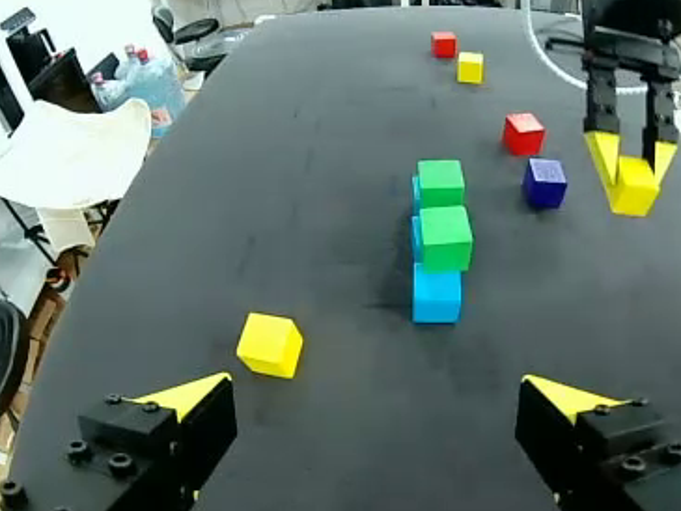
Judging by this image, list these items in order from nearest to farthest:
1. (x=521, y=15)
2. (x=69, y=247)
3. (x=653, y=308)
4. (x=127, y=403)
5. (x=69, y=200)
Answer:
(x=127, y=403)
(x=653, y=308)
(x=521, y=15)
(x=69, y=200)
(x=69, y=247)

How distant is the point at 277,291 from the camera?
0.297m

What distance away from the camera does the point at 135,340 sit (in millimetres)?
286

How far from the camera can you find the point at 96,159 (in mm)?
1116

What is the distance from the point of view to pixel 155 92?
5.512ft

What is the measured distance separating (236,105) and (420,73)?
0.828 feet

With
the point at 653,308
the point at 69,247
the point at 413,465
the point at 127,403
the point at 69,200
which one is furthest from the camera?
the point at 69,247

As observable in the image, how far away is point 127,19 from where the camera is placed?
2.000 m

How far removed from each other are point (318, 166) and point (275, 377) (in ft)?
0.700

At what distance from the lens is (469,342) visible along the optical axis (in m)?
0.248

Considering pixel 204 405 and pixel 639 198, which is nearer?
pixel 204 405

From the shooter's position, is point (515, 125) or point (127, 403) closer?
point (127, 403)

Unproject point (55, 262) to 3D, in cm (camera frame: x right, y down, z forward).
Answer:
(-106.4, 3.7, 118.0)

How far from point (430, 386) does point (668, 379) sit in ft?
0.582

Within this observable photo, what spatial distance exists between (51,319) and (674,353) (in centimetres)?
160.3

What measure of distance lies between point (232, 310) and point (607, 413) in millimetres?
267

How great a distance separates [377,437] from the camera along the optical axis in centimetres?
22.1

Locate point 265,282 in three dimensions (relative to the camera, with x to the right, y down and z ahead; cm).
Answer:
(-5.8, 2.1, 30.4)

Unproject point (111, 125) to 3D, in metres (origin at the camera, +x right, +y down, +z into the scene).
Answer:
(-0.831, -0.448, 1.181)

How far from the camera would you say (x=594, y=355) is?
0.731 ft

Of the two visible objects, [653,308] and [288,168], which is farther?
[288,168]

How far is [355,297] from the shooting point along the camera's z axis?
0.934 ft

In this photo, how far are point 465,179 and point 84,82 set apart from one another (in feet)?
5.971
